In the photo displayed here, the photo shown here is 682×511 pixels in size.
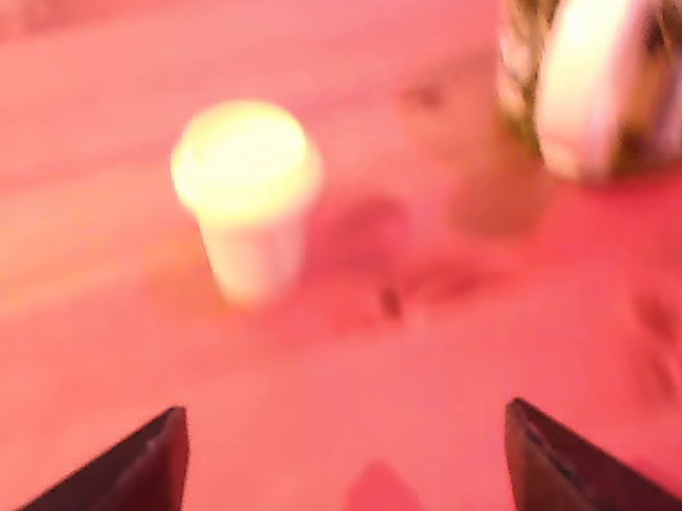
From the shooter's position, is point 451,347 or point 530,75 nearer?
point 451,347

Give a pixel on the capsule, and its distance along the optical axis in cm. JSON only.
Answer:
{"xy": [248, 197], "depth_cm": 18.5}

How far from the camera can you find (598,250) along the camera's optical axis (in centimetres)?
23.0

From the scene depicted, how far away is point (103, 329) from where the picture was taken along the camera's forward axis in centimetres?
20.9

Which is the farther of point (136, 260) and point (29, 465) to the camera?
point (136, 260)

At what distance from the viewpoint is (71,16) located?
322mm

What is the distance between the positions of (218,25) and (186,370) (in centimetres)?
16.8

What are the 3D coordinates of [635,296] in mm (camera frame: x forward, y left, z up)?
(219, -78, -11)

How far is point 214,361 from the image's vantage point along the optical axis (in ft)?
0.664

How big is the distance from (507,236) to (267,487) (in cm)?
10.2

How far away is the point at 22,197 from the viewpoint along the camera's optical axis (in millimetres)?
246

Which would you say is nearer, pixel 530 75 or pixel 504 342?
pixel 504 342

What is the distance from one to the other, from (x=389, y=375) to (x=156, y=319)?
0.064 meters

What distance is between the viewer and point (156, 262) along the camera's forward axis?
0.226 meters

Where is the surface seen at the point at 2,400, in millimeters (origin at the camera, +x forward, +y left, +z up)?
(194, 83, -35)

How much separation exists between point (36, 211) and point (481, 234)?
13.4 cm

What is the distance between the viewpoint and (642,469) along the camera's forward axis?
0.600ft

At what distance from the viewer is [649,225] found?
0.238 m
